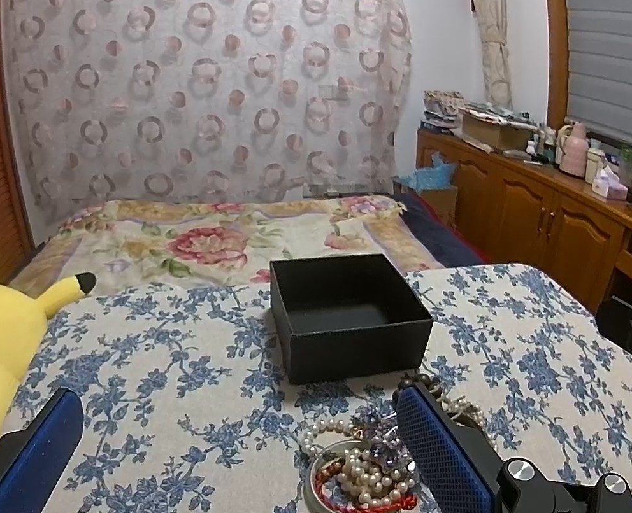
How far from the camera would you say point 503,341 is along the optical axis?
392mm

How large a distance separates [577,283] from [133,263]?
1.610 metres

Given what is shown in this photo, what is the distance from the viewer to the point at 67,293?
63.6cm

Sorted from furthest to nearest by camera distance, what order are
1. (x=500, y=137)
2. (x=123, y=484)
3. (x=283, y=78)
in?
(x=283, y=78)
(x=500, y=137)
(x=123, y=484)

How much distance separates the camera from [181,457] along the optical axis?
247 mm

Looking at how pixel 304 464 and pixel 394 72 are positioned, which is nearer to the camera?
pixel 304 464

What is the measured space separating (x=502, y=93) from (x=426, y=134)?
56.1 centimetres

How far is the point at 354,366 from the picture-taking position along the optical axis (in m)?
0.331

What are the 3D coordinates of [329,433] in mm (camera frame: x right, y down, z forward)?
(15, 136, 283)

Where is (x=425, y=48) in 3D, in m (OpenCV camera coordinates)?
(0.737, -1.291, 2.155)

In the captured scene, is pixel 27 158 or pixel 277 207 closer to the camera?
pixel 277 207

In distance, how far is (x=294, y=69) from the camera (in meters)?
2.021

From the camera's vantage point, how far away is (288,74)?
2.024m

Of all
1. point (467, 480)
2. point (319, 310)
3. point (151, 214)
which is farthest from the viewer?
point (151, 214)

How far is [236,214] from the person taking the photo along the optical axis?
1.450 metres

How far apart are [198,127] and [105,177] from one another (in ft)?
1.982

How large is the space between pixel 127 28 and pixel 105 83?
33.2 cm

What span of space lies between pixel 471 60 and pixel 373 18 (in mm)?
719

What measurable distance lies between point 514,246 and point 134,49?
6.986 feet

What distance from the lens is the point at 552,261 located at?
1.437 m

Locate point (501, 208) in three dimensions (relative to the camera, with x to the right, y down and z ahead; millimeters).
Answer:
(898, -235, 1730)

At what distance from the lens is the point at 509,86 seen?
6.438 ft

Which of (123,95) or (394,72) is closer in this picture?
(123,95)
